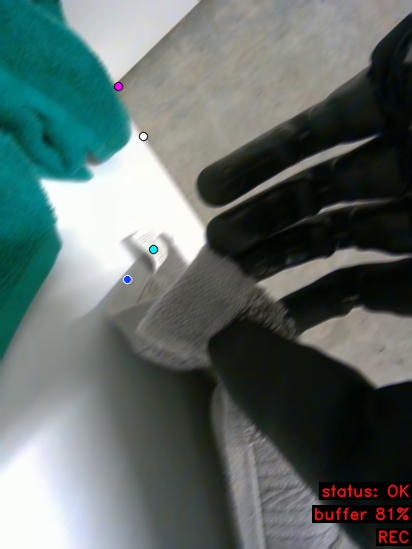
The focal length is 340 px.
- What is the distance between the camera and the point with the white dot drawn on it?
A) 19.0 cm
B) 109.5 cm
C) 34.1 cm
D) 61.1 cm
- D
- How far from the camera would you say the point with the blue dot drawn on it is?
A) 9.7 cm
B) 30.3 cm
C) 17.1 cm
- B
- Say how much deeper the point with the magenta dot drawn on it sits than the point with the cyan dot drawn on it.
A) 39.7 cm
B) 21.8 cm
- B
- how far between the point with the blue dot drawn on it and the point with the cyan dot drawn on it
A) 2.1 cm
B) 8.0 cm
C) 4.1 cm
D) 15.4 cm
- B
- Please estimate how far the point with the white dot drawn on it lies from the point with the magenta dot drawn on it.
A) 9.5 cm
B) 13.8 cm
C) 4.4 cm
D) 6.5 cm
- A
